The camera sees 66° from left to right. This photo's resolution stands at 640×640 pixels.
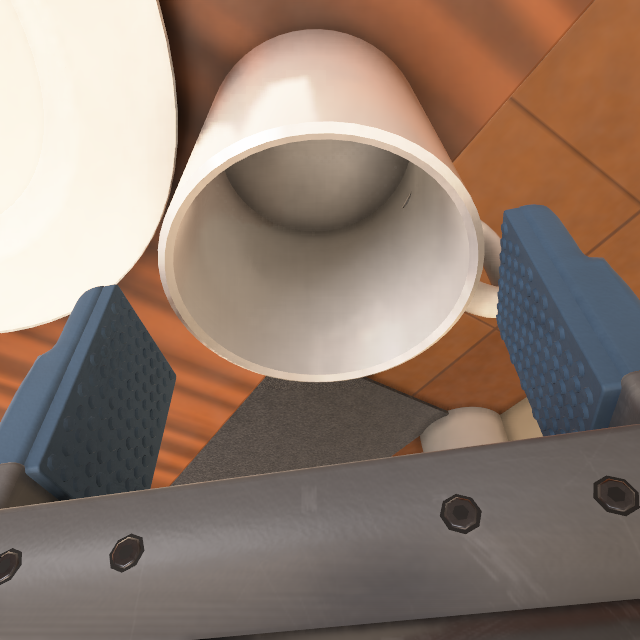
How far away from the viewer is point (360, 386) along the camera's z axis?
1.498 meters

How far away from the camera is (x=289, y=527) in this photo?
0.205ft

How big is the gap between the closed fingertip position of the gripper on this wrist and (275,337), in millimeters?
47

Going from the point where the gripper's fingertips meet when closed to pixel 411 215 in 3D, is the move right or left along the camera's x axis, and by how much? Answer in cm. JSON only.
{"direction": "right", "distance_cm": 3.6}

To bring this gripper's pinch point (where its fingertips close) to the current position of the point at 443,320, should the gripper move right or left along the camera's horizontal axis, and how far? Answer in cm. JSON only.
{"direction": "right", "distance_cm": 3.9}

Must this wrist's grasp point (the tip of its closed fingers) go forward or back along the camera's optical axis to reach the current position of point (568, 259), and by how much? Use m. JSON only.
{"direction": "back", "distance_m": 0.036}

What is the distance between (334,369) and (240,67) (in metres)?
0.107

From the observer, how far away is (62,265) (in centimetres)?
22.3

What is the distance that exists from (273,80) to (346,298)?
0.277 ft

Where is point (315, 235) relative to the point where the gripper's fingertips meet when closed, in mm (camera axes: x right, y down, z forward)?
(-1, -34, 93)

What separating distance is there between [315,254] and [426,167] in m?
0.103

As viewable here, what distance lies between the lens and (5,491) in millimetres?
83

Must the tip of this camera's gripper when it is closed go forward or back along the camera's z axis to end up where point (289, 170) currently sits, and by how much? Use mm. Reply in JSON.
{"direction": "forward", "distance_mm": 74}

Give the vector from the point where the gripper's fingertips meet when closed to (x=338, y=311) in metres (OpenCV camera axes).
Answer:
(0.008, 0.001, 0.057)

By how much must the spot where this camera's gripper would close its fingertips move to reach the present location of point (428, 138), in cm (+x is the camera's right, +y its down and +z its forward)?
(2.8, -4.1, -0.8)

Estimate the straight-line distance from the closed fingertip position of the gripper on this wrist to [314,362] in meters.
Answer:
0.044

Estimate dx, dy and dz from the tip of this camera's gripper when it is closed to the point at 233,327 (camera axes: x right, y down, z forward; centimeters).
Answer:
(-2.8, 0.7, 3.4)

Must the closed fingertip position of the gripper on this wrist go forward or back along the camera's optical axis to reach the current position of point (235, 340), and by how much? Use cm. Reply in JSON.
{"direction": "forward", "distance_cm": 3.1}

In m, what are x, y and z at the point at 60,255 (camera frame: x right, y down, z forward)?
(-0.116, -0.029, 0.220)

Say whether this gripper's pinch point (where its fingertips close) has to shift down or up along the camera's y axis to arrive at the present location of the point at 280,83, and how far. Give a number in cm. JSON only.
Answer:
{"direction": "up", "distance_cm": 5.9}
